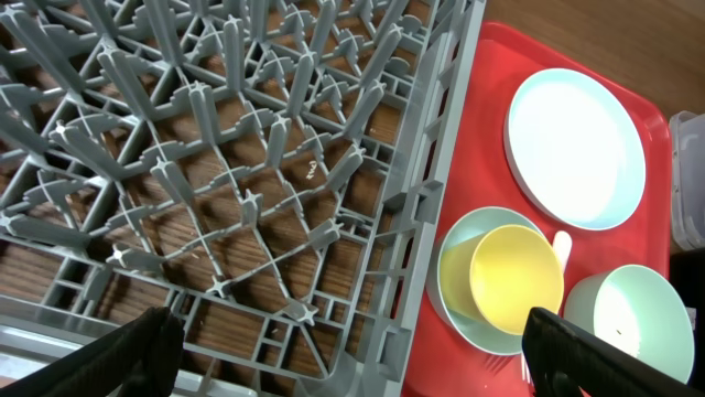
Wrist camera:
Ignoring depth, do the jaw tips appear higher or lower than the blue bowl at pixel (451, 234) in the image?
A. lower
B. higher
A.
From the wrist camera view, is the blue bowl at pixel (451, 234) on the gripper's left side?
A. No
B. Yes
A.
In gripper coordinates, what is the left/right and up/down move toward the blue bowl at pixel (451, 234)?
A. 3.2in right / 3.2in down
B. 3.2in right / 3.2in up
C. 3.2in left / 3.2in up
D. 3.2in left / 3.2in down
A.
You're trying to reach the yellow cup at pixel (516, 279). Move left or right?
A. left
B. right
B.
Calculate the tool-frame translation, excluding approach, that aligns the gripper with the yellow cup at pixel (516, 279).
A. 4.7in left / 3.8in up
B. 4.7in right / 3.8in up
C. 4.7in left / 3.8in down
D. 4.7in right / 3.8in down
D.
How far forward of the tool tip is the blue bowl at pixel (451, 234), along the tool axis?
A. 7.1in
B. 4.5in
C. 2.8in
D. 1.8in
A.
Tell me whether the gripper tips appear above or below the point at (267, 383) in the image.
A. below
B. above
B.
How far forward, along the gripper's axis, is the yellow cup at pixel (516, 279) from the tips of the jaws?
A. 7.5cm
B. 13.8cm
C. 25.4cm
B.
